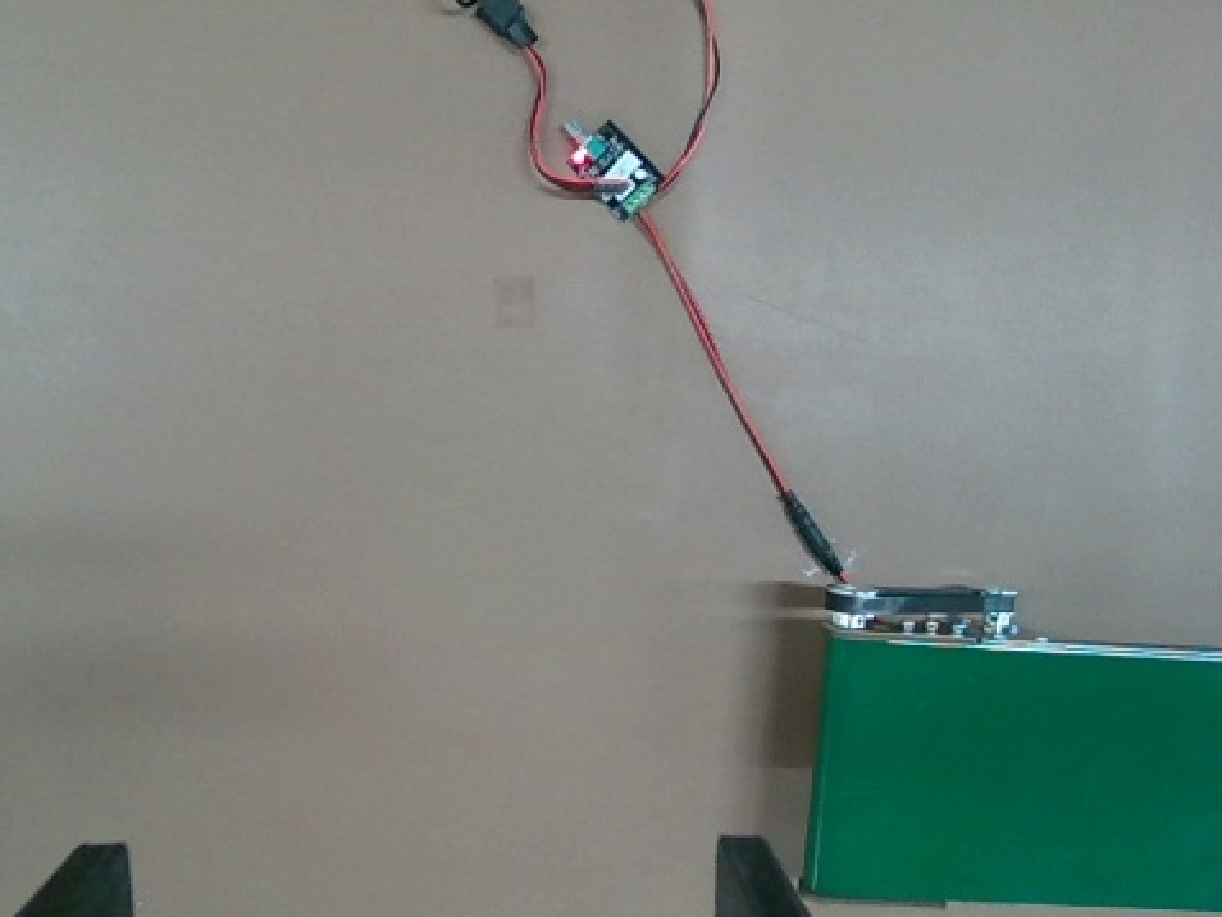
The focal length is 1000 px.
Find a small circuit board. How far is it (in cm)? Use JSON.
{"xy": [605, 157], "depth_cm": 57.6}
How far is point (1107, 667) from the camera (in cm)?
55.0
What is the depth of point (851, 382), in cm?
60.1
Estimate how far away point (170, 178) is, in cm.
57.7
